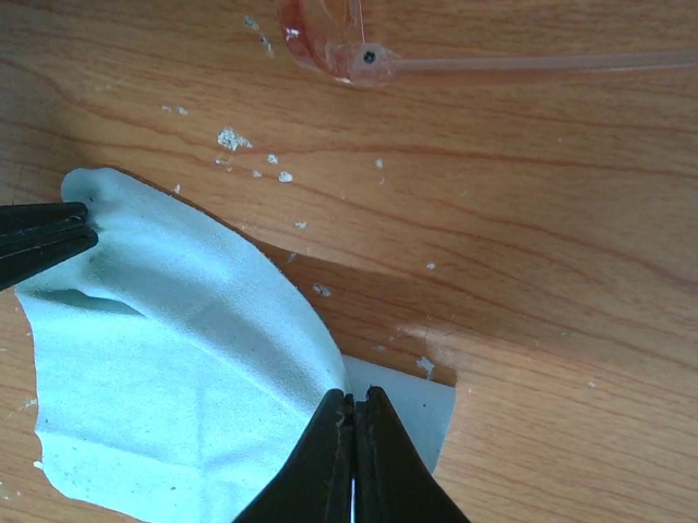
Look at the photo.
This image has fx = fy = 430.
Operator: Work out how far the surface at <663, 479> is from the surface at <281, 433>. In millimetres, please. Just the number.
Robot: 107
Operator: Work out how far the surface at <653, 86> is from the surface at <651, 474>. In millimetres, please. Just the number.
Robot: 99
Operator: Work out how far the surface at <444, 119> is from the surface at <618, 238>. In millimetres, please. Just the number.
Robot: 49
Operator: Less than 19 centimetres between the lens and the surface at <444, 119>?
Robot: yes
